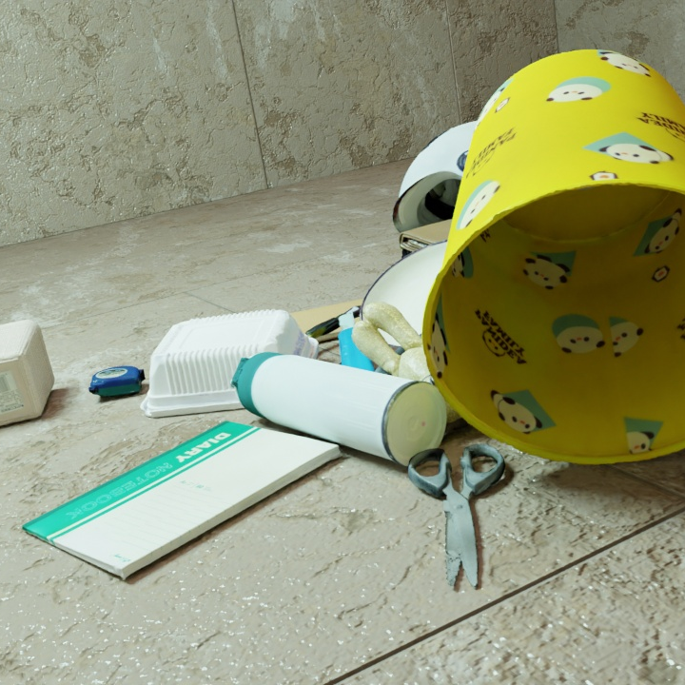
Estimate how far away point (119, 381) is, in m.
0.967
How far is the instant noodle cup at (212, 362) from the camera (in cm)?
91.6
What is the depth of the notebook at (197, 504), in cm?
69.2
